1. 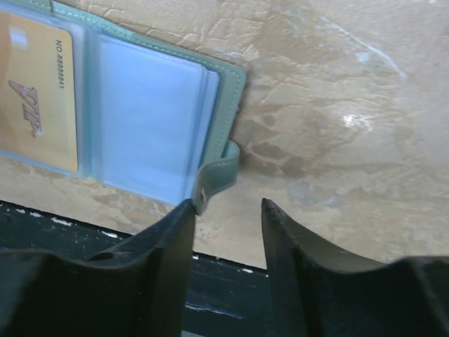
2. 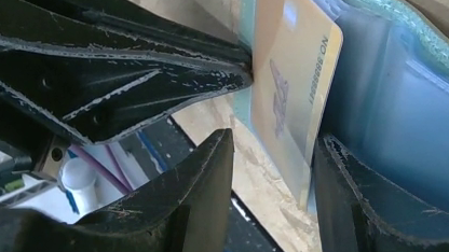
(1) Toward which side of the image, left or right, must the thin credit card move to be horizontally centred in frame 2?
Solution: Left.
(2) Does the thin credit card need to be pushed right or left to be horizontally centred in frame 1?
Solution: Right.
